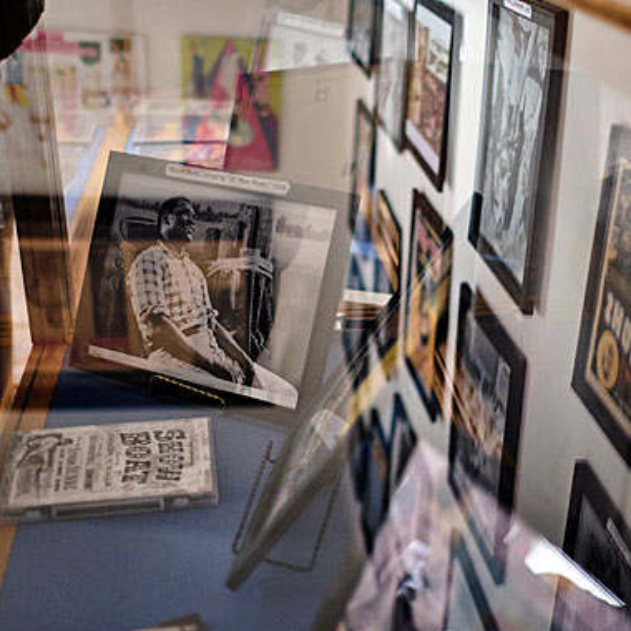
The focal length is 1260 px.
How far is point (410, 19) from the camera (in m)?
1.311
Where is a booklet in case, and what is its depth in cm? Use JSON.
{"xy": [107, 470], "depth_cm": 106.9}
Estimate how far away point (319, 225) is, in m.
1.108
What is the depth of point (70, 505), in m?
1.034
